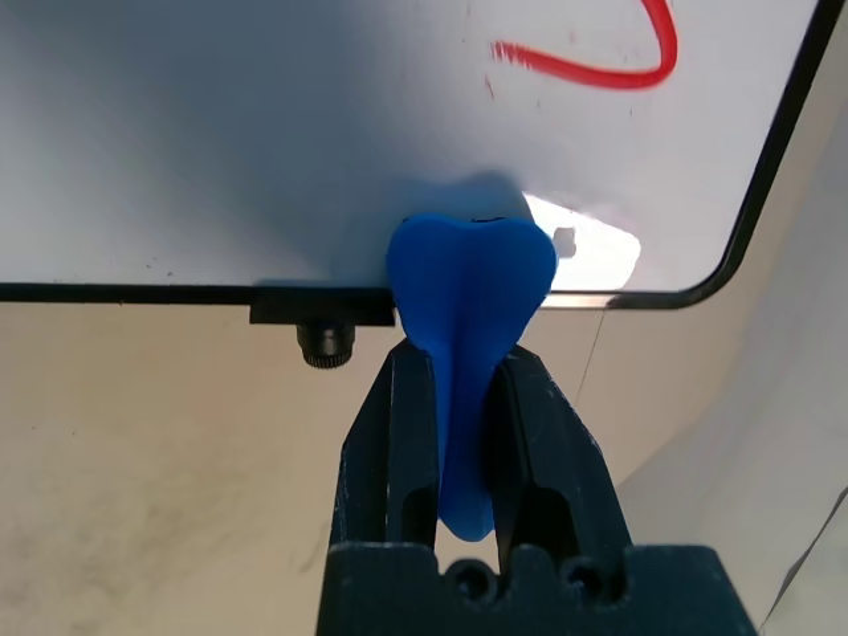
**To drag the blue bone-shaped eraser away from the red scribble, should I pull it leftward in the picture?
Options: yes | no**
yes

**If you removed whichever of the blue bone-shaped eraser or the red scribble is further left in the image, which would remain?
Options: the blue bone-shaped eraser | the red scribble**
the red scribble

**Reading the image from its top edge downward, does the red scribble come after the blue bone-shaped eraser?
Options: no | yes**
no

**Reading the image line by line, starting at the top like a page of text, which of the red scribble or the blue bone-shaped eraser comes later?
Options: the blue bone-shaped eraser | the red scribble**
the blue bone-shaped eraser

